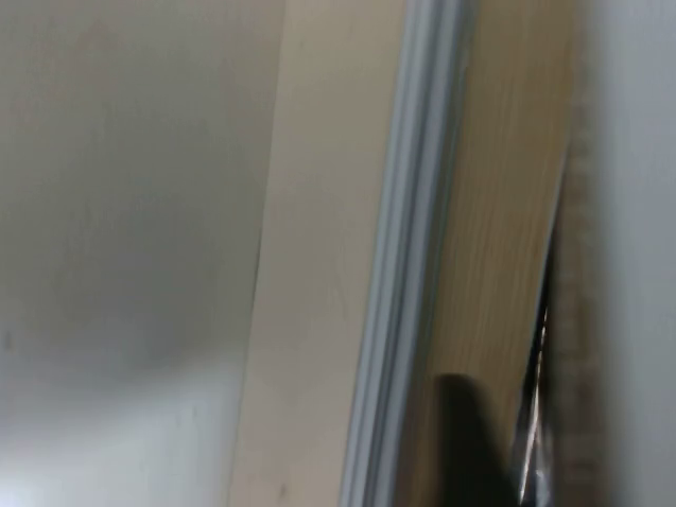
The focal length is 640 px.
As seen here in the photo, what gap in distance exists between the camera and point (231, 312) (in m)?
0.167

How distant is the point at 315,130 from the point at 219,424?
3.20 inches

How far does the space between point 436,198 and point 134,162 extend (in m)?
0.063

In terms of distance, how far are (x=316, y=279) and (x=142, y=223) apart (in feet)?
0.147

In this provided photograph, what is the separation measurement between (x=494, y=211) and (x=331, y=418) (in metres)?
0.062

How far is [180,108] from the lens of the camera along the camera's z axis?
0.464ft

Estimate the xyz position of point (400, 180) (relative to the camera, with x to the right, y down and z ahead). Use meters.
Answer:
(0.014, -0.016, 0.139)

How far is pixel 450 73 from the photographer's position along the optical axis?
0.443ft

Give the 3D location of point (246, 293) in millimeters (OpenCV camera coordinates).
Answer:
(-24, 11, 171)

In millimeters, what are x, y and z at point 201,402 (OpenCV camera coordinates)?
(-35, 38, 163)

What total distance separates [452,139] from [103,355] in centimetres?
8.5

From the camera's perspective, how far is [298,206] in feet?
0.534

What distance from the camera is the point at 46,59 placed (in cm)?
10.8

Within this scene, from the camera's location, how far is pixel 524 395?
4.95 inches

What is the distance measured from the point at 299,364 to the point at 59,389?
60 mm

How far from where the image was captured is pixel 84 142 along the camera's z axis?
118 mm

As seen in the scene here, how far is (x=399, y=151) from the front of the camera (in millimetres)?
138

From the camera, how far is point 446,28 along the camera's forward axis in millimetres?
135
